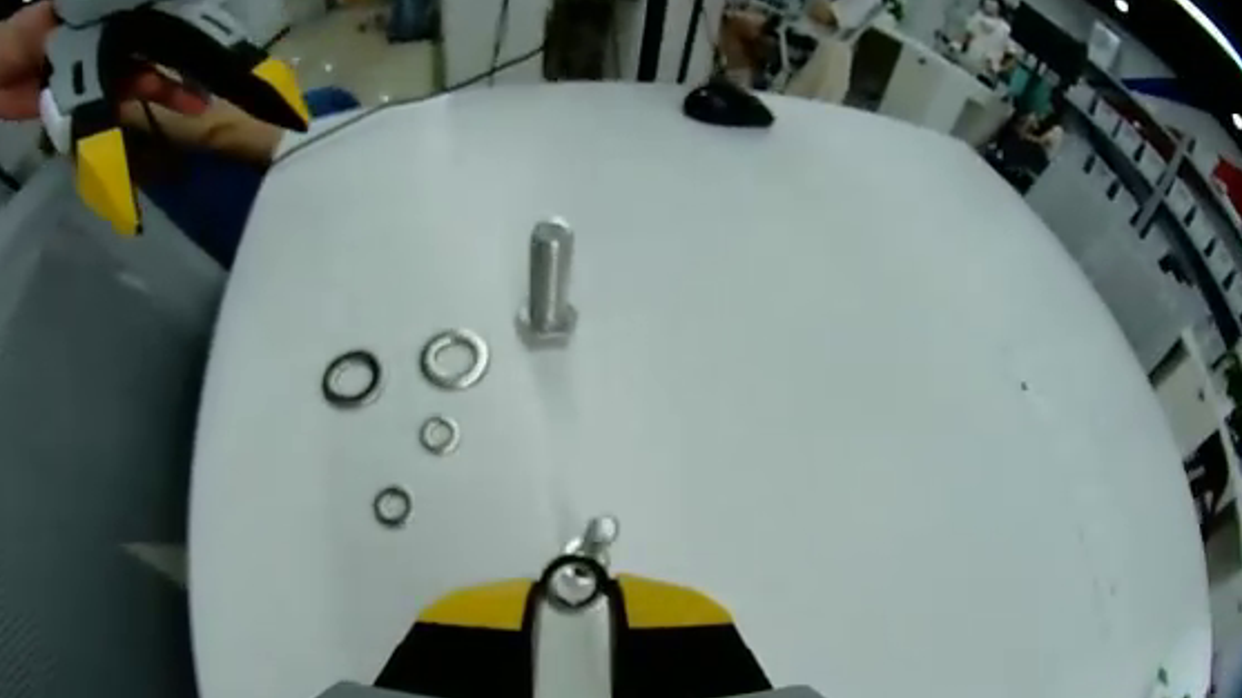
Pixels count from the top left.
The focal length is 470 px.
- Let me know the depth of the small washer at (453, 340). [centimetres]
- 25 cm
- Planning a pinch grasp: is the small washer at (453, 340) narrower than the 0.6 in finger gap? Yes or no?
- no
